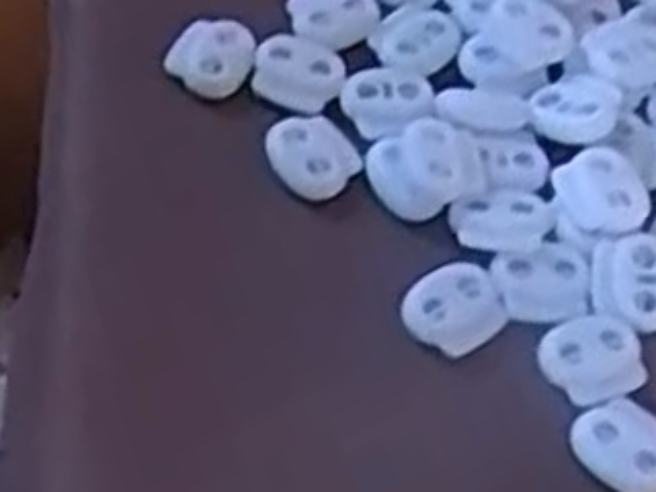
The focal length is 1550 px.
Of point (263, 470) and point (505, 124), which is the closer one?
point (263, 470)

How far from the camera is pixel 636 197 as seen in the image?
36.1 centimetres

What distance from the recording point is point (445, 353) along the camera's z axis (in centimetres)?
34.4

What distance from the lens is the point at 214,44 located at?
37.8 cm

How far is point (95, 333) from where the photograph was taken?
35.5 centimetres

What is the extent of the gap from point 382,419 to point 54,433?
0.073m

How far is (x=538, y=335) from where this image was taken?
34.7 cm

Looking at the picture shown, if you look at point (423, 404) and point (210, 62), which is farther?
point (210, 62)

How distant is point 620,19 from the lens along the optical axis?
40.0cm

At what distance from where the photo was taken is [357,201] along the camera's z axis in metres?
0.364

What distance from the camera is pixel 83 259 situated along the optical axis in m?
0.362

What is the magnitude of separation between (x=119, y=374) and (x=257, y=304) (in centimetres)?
3.5

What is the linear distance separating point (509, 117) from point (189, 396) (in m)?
0.103

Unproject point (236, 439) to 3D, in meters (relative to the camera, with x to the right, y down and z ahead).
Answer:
(-0.020, 0.042, 0.339)

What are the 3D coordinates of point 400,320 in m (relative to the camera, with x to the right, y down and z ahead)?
(0.016, 0.017, 0.347)

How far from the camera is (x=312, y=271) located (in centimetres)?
35.7

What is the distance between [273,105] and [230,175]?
0.021 meters

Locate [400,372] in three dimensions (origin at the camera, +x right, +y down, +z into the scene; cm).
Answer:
(1.6, 2.8, 34.3)

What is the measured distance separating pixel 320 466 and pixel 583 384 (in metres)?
0.059

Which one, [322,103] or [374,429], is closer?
[374,429]

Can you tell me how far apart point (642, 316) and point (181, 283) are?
0.340 feet
